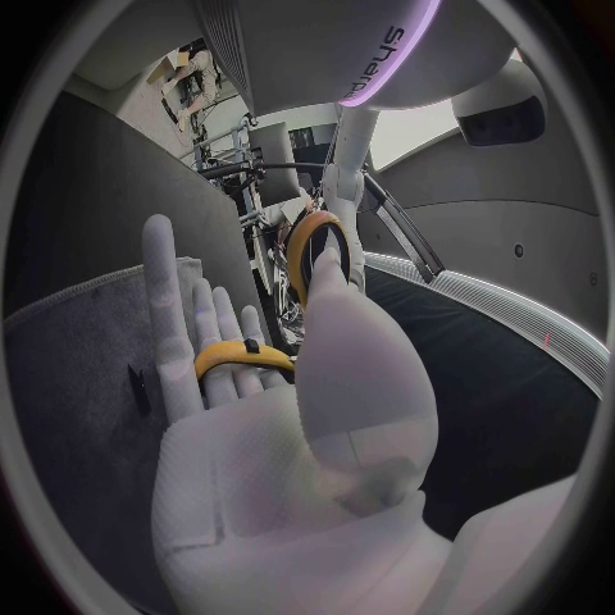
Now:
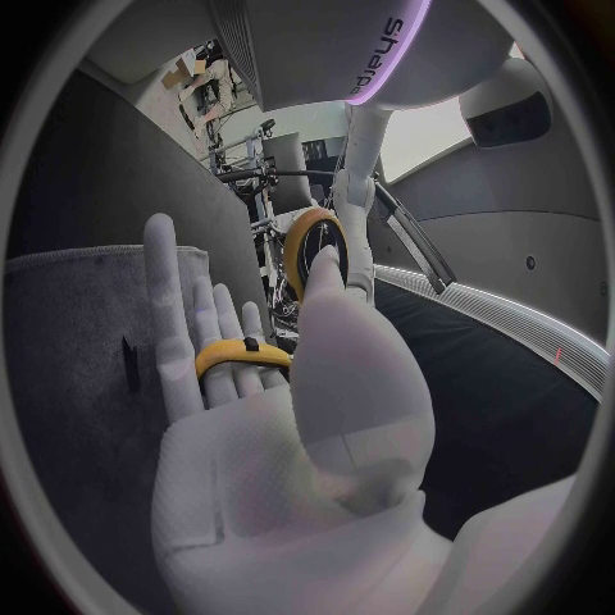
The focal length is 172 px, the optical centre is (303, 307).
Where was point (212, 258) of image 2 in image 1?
[204, 264]
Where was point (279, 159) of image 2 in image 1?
[267, 151]
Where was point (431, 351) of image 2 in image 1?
[421, 337]
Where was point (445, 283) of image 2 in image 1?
[433, 272]
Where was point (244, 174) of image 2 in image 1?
[231, 169]
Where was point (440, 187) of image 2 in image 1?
[428, 175]
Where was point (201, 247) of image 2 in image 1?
[194, 256]
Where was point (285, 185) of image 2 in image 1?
[273, 177]
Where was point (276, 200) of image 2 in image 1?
[263, 191]
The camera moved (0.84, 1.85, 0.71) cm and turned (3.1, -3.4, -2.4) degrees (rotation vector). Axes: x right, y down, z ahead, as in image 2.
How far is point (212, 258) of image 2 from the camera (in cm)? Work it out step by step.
Match in image 1: (204, 264)
Lens distortion: too large to triangulate
Depth by eye ≈ 30.5 cm
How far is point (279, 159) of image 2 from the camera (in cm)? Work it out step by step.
Match in image 1: (267, 151)
Lens distortion: too large to triangulate
Depth by eye ≈ 129.2 cm
